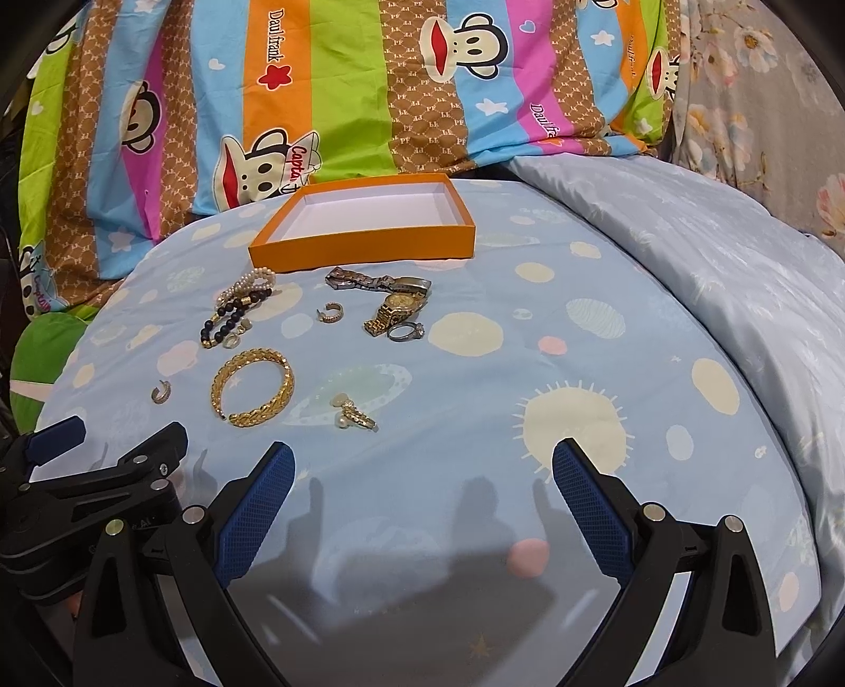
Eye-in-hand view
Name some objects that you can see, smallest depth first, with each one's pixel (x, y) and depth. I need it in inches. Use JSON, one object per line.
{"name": "light blue quilt", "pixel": [422, 535], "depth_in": 5.0}
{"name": "gold bracelet", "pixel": [267, 411], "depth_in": 6.6}
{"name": "gold hoop earring", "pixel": [158, 397], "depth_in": 7.0}
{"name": "silver ring", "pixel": [417, 331], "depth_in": 8.5}
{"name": "gold wristwatch", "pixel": [397, 307], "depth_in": 8.5}
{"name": "white pearl bracelet", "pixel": [256, 278], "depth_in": 9.6}
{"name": "black bead bracelet", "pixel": [235, 308], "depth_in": 9.7}
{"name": "orange box lid", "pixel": [418, 216], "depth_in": 14.2}

